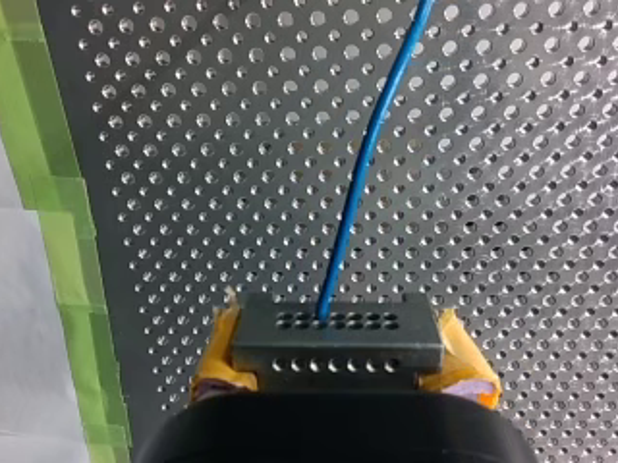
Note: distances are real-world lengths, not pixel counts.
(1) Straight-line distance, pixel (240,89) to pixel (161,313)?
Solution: 0.192 m.
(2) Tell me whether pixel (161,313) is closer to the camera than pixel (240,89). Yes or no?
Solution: No.
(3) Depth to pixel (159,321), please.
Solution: 0.472 m.
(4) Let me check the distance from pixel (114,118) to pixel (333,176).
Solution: 0.152 m.
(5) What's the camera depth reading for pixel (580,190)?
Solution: 0.385 m.
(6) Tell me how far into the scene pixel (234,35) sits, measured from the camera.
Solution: 0.367 m.
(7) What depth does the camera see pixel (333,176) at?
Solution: 0.400 m.
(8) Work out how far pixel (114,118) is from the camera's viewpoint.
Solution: 0.400 m.
